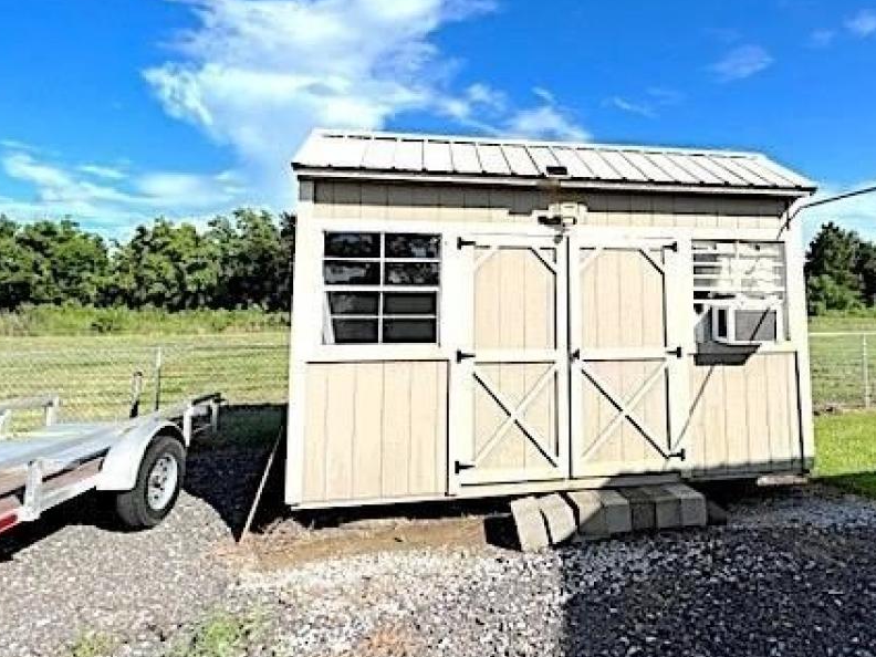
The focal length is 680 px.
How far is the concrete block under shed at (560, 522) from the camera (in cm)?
468.0
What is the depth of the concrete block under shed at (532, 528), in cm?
462.1
